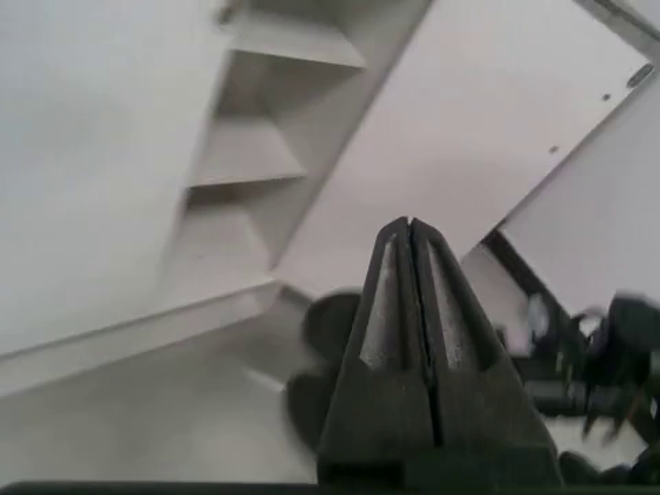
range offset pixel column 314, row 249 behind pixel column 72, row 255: 8.7 in.
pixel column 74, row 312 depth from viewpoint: 15.5 in.
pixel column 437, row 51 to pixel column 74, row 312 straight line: 15.5 in.
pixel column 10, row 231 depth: 11.7 in.
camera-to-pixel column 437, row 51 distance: 16.0 in.
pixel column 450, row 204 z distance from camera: 20.8 in.
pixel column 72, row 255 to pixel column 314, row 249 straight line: 10.9 in.
